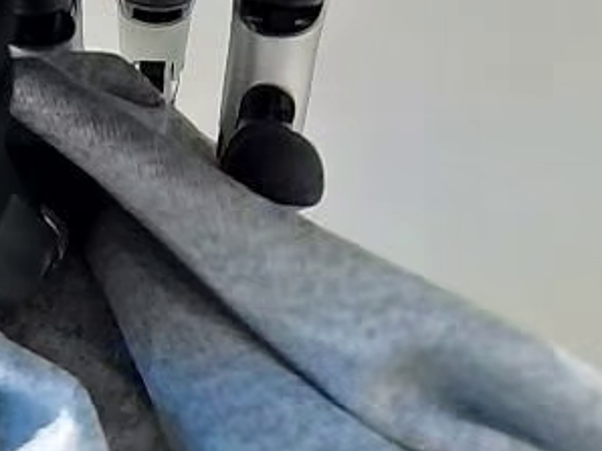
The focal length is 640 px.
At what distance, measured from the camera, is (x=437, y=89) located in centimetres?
39.1

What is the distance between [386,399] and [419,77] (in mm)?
327

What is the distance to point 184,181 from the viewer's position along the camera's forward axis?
0.089 m

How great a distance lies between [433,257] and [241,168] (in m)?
0.308

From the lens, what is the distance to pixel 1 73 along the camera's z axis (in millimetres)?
66

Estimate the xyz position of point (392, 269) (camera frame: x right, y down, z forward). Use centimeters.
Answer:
(1.2, 0.6, 9.1)

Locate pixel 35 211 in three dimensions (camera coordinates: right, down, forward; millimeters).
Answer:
(-38, -2, 87)

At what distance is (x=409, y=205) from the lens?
0.402m

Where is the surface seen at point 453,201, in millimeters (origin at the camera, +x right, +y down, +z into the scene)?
(84, -14, 404)

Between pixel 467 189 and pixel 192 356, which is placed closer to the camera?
pixel 192 356

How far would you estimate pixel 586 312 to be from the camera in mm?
415

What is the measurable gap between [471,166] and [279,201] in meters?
0.306

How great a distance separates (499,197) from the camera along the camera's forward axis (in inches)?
16.02

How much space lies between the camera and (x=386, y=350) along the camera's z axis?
85 mm

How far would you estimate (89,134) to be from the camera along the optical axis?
89 millimetres

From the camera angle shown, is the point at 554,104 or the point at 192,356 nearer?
the point at 192,356

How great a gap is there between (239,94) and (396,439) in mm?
70

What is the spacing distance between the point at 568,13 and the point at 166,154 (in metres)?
0.345

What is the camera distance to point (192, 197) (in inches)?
3.48
